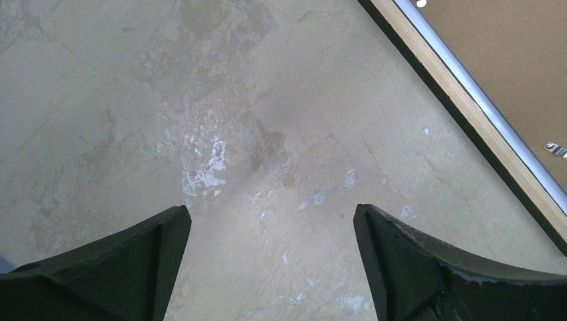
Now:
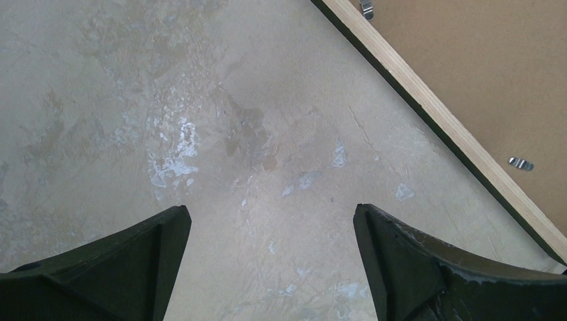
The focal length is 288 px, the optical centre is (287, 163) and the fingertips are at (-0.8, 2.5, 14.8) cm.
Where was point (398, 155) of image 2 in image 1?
[404, 179]
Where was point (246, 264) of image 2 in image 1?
[261, 271]
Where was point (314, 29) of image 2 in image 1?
[333, 67]
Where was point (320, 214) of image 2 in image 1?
[331, 229]
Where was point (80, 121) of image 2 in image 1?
[129, 134]
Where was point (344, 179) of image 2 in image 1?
[353, 198]
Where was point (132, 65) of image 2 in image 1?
[176, 90]
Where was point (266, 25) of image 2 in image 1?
[292, 62]
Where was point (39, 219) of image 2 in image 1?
[84, 218]
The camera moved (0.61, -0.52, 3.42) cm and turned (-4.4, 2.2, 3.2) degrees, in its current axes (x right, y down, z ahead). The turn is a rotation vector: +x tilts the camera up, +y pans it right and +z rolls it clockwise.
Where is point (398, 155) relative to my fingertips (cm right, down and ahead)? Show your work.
Match in image 1: (404, 179)
Lens distortion: small
With the camera's turn undone = (404, 179) rotated by (4.4, -2.2, -3.2) degrees = (391, 151)
Parallax in x = 391 − 398 = -7 px, too small to triangulate
Depth by eye ≈ 25.7 cm
Right of the camera = (x − centre x) × depth ÷ focal length = (398 − 287) × 25.7 ÷ 288 = 9.9 cm
Down from the camera = (y − centre y) × depth ÷ focal length = (155 − 163) × 25.7 ÷ 288 = -0.7 cm
Offset = (right, down, depth) − fingertips = (9.9, -0.7, 25.7) − (-0.8, 2.5, 14.8) = (10.7, -3.2, 10.9) cm
Between the fingers? no
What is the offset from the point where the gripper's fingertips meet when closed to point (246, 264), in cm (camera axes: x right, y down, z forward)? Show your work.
Match in image 1: (261, 271)
Lens distortion: small
With the camera's turn undone = (261, 271) rotated by (4.4, -2.2, -3.2) degrees = (256, 248)
Parallax in y = 248 − 264 = -16 px
Pixels from centre = 248 − 163 = 85 px
Depth = (focal length × move down − pixels from centre × move ahead) ÷ parallax = (288 × (-0.52) − 85 × 3.42) ÷ (-16) = (-149.76 − 290.7) ÷ (-16) = -440.46 ÷ (-16) = 27.5 cm
Right of the camera = (x − centre x) × depth ÷ focal length = (246 − 287) × 27.5 ÷ 288 = -3.9 cm
Down from the camera = (y − centre y) × depth ÷ focal length = (264 − 163) × 27.5 ÷ 288 = 9.6 cm
Offset = (right, down, depth) − fingertips = (-3.9, 9.6, 27.5) − (-0.8, 2.5, 14.8) = (-3.1, 7.1, 12.7) cm
Between the fingers? no
